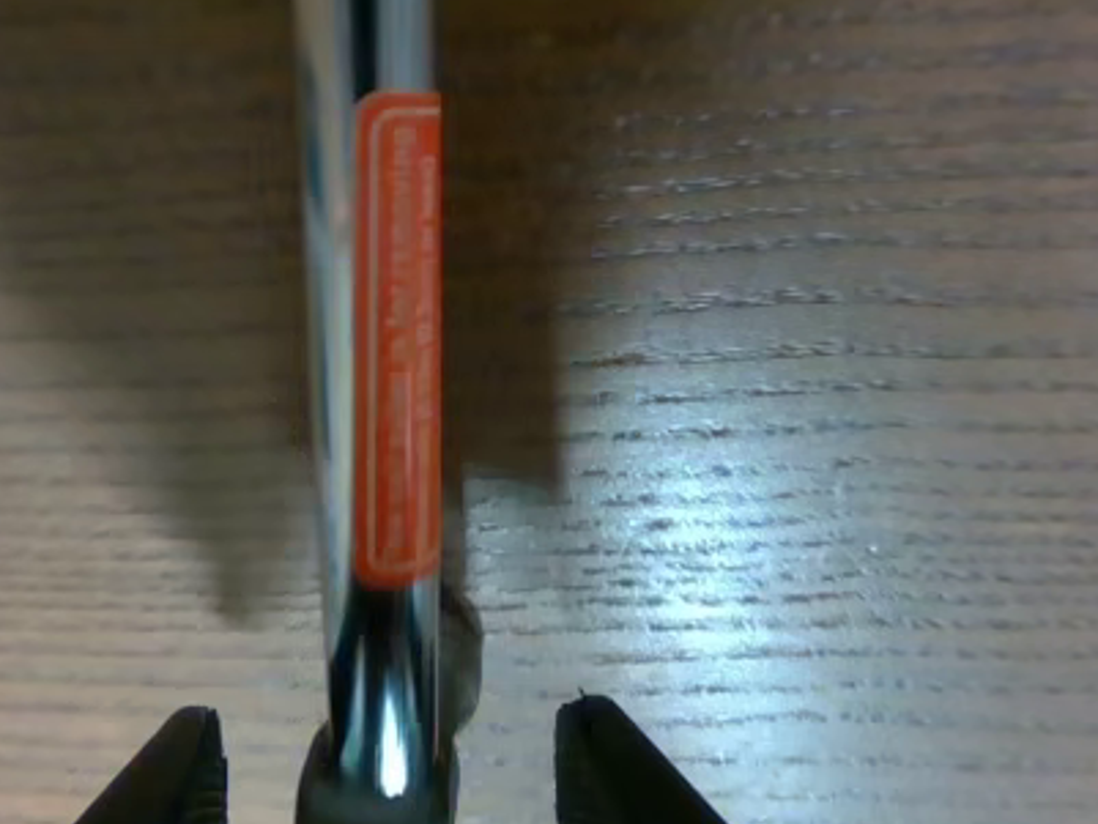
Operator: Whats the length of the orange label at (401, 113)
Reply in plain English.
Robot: The real-world length of the orange label at (401, 113) comes to approximately 3.5 centimetres.
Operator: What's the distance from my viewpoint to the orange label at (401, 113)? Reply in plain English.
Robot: Along the camera's viewing axis, the orange label at (401, 113) is 5.7 centimetres out.
